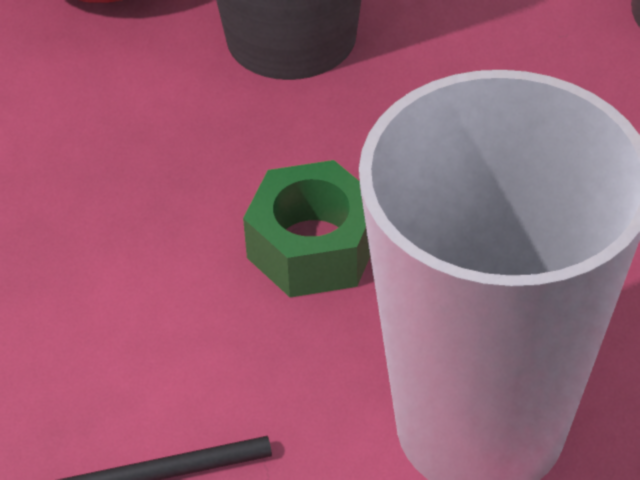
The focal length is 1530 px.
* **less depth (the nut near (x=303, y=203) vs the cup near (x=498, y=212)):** the cup
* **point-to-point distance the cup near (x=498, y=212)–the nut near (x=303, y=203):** 10 cm
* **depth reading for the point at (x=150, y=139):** 54 cm
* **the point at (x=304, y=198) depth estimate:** 51 cm
